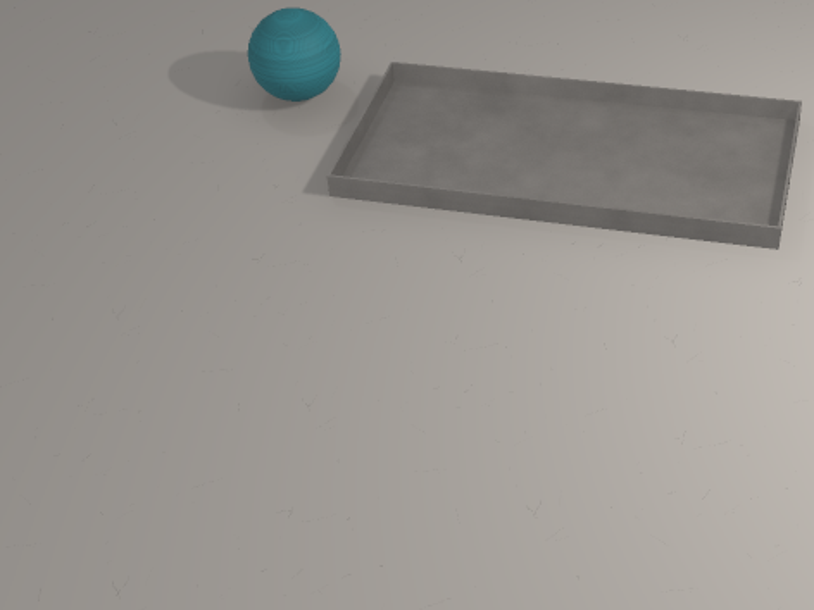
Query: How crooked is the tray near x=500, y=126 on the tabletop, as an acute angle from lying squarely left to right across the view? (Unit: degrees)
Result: 17
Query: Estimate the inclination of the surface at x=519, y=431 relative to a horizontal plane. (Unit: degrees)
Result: 0
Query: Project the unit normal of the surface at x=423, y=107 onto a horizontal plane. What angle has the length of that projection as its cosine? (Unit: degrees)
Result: 90
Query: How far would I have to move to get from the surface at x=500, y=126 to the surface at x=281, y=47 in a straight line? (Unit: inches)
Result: 7
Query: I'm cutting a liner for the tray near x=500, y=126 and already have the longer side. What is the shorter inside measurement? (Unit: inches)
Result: 6
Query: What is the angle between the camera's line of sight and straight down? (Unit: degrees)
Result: 49
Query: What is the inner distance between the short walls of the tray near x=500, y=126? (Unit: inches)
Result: 12
